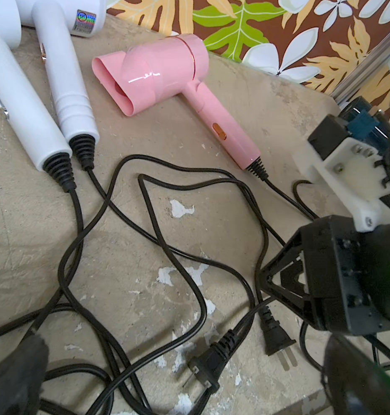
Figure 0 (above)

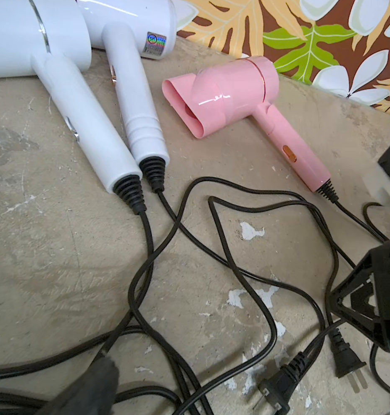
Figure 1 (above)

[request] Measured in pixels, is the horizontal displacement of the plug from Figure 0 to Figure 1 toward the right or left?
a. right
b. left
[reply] a
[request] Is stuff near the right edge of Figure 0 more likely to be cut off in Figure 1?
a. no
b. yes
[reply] b
